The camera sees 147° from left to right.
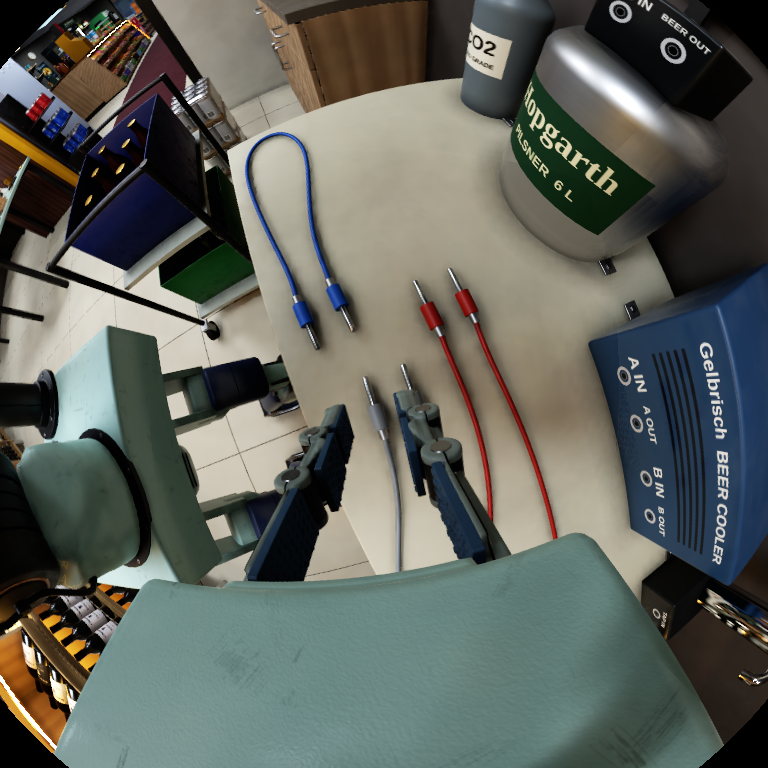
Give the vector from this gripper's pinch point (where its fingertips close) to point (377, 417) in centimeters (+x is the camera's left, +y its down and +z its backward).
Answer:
(0.0, 0.6, -12.1)

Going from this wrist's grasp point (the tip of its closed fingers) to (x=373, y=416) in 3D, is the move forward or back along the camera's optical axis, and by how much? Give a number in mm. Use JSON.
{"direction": "forward", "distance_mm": 122}

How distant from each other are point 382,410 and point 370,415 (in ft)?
0.042

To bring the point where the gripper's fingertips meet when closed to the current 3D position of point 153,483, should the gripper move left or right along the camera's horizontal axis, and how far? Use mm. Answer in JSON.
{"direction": "left", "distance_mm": 211}

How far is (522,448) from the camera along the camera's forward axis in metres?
0.295

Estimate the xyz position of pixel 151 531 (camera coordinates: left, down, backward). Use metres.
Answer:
(0.209, 0.133, -0.189)

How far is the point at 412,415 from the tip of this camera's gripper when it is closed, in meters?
0.033

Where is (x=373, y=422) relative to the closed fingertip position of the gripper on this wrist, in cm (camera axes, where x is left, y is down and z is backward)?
(0.4, 1.2, -12.3)

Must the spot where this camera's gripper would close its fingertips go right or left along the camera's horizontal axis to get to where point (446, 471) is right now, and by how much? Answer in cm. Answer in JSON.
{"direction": "right", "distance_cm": 2.7}

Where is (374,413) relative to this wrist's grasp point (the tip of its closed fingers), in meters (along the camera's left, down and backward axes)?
(0.003, 0.003, -0.122)

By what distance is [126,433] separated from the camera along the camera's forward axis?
19.9cm

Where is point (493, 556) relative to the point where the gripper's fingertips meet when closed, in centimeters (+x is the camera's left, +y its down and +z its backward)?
(-3.4, 1.7, 10.5)

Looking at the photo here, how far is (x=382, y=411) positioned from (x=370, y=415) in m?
0.012

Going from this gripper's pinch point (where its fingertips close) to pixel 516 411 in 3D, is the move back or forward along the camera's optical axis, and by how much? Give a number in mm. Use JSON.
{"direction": "forward", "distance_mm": 123}

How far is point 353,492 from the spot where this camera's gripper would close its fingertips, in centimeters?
16.5

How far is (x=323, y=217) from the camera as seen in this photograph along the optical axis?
12.49 inches

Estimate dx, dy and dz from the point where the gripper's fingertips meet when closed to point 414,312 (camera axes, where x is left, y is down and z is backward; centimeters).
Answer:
(-3.8, -10.1, -13.9)

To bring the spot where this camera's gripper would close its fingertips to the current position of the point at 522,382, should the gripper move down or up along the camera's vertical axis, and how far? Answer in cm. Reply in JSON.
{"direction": "up", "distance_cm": 2.8}

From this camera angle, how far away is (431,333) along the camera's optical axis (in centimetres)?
30.5

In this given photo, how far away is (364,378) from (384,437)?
6.2 centimetres
